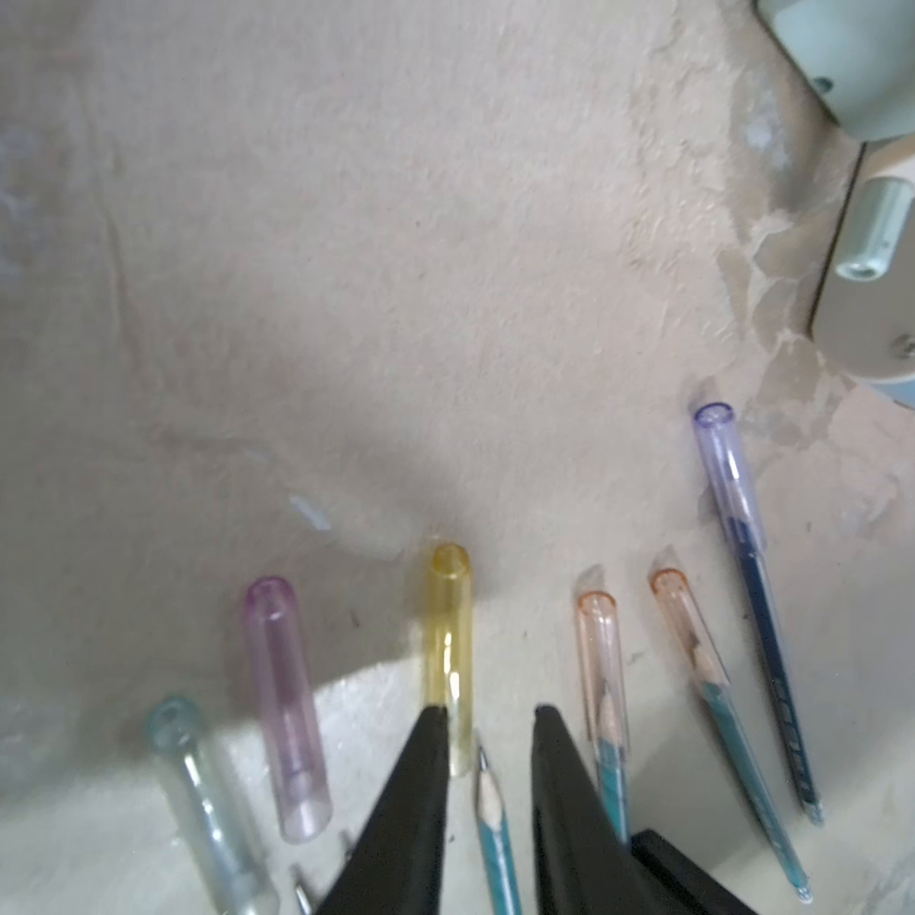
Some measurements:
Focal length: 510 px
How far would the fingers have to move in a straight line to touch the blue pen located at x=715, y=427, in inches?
Close to 3.3 in.
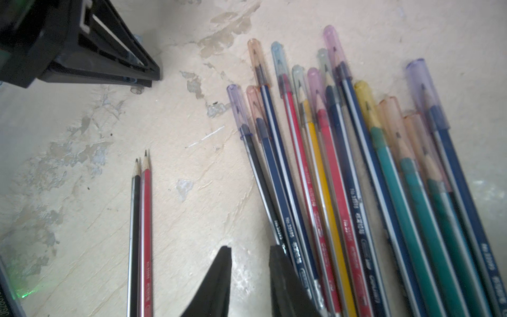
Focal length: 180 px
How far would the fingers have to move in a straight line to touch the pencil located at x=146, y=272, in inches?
Close to 4.0 in.
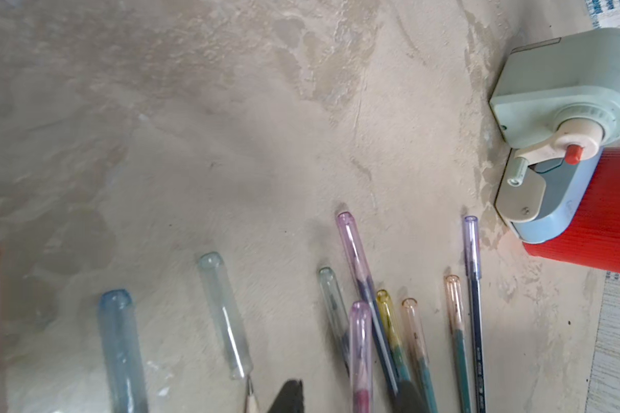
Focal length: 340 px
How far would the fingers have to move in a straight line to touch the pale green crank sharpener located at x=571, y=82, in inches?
Close to 8.9 in.
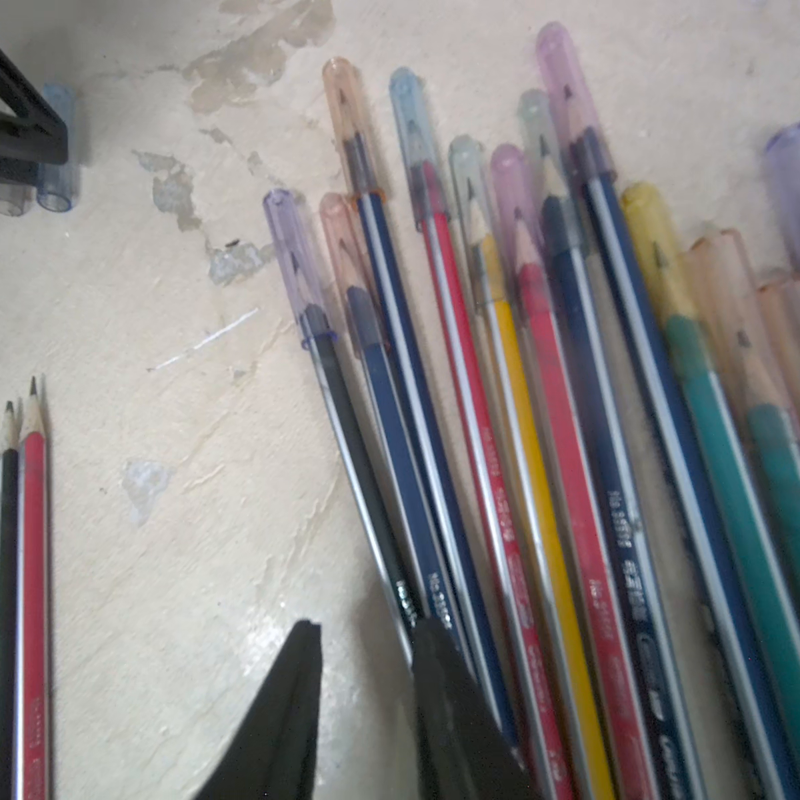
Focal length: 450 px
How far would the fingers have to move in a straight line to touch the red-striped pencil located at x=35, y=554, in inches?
Close to 4.3 in.
